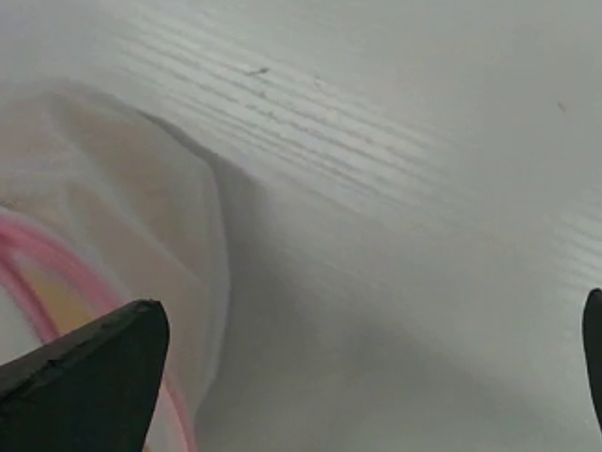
The surface at column 510, row 231 sits 26 cm from the camera.
A straight line from the surface at column 28, row 414 to the surface at column 536, row 187 would be 20 cm long.
The scene depth at the surface at column 28, row 414 is 10 cm.
